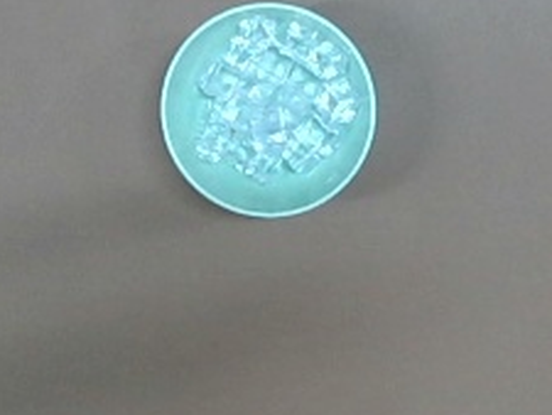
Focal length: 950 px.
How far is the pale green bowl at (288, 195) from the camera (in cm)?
60.4
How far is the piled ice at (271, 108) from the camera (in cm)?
62.3
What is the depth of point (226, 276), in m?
0.660
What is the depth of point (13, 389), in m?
0.672
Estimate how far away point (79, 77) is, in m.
0.645
